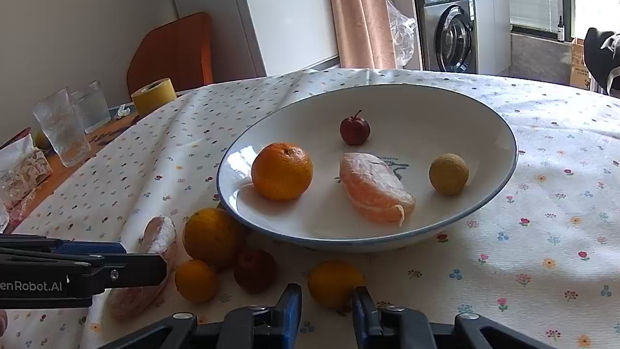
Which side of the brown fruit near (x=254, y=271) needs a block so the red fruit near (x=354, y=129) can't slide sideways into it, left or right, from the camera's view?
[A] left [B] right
[B] right
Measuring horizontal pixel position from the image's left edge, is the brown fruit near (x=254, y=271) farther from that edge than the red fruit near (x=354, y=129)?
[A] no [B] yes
[A] no
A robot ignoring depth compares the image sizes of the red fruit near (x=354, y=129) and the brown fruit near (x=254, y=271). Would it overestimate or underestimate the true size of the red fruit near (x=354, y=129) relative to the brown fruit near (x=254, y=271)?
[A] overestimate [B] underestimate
[B] underestimate
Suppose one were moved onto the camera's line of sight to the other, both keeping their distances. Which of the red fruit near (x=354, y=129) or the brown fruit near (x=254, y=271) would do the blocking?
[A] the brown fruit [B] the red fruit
[A] the brown fruit
